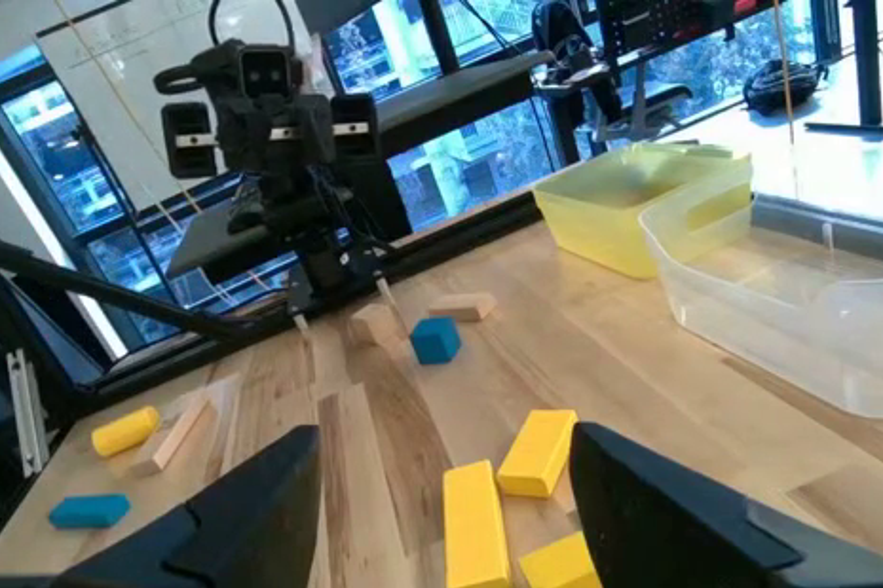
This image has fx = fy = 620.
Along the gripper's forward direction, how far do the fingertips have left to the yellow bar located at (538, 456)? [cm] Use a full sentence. Only counting the approach direction, the yellow bar located at (538, 456) is forward of the fingertip plane by 20.8 cm.
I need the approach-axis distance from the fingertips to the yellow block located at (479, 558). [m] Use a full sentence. Along the tool axis, the yellow block located at (479, 558) sits beyond the tool tip by 0.147 m.
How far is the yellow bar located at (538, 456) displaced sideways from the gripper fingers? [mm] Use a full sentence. To line the gripper up with the yellow bar located at (538, 456), it needs to move 70 mm right.
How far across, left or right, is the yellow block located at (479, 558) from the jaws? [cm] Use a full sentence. The left/right displacement of the yellow block located at (479, 558) relative to the tool tip is 3.0 cm right.
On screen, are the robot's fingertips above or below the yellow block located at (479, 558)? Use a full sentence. In the camera image, the robot's fingertips are above the yellow block located at (479, 558).
